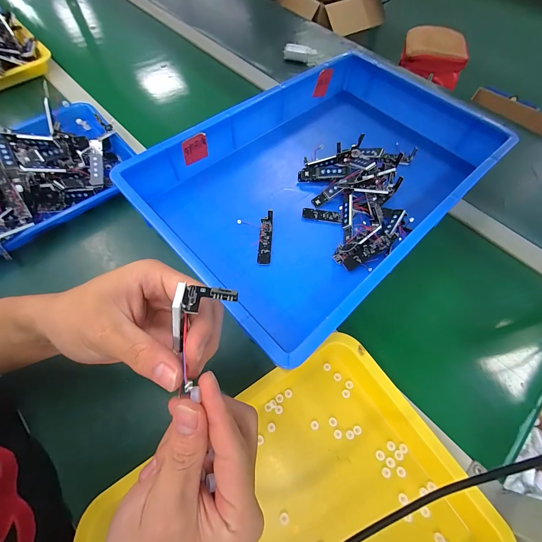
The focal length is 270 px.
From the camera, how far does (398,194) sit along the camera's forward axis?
47.8cm

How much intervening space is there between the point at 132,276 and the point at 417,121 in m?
0.646

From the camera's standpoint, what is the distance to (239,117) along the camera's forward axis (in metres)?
0.472

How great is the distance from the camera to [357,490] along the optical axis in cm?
27.8

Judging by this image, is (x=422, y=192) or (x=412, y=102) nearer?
(x=422, y=192)

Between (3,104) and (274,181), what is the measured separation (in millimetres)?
593

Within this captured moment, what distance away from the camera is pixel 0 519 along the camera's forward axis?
0.211 metres

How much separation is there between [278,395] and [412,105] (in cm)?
61.0

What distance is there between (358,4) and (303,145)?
2239 millimetres

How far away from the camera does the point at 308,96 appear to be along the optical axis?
562mm

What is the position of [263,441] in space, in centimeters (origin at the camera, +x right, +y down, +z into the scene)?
(-0.8, 18.6, 29.7)

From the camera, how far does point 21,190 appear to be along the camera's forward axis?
0.382 m

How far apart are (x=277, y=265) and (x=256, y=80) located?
563 millimetres

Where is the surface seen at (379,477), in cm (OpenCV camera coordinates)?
(11.3, 21.6, 28.5)

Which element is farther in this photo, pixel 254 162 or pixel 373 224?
pixel 254 162

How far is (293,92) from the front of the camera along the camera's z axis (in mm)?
523

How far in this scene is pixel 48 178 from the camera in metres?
0.409

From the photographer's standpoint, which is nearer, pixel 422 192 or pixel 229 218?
pixel 229 218

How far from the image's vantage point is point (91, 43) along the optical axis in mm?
1983

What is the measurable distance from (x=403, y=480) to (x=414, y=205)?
1.304 feet

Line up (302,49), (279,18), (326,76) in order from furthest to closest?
(279,18) > (302,49) > (326,76)

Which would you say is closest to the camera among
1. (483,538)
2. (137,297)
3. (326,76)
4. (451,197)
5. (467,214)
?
(137,297)

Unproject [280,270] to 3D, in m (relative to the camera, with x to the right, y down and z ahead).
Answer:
(0.014, -0.001, 0.399)
